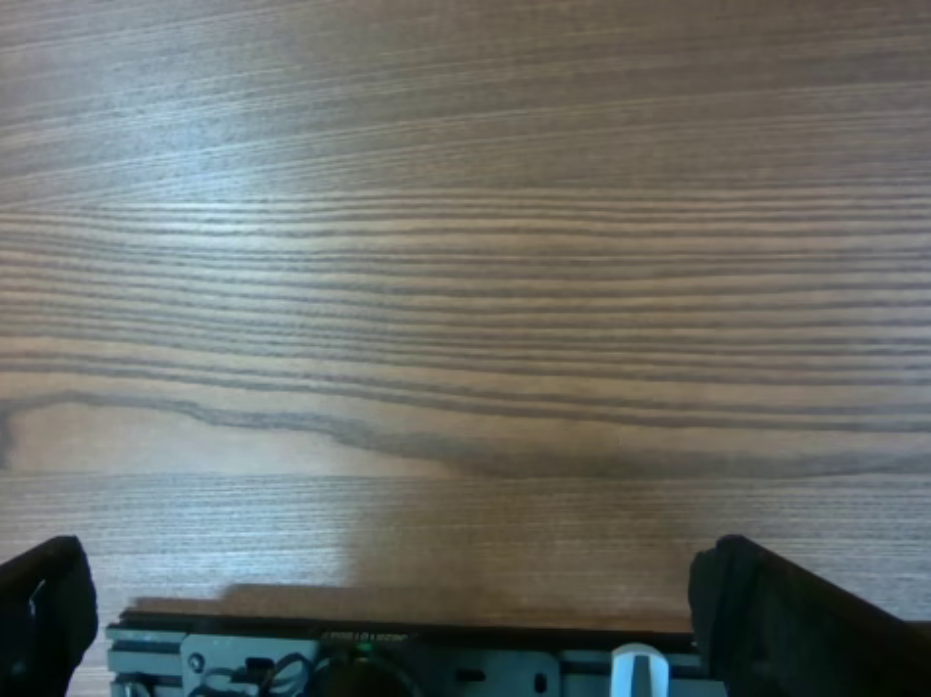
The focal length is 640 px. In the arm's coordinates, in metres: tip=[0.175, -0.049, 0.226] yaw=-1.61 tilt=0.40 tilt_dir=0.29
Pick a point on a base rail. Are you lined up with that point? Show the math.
Base rail: pixel (422, 649)
Spot straight below the gripper: (464, 376)
Error right in the image ≈ -0.018 m
Error up in the image ≈ -0.137 m
Image right, in the arm's axes = (cos(yaw), sin(yaw)) = (cos(-1.61), sin(-1.61)) = (-0.039, -0.999)
Image up, in the arm's axes = (-sin(yaw), cos(yaw)) = (0.999, -0.039)
Move = error right × image right + error up × image up = -0.018 × (-0.039, -0.999) + (-0.137) × (0.999, -0.039) = (-0.136, 0.023) m
New position = tip + move = (0.175, -0.049) + (-0.136, 0.023) = (0.039, -0.026) m
Length of the move = √((-0.136)² + 0.023²) = 0.138 m
Lined up (within 0.02 m)? 0.138 ≥ 0.02, so no
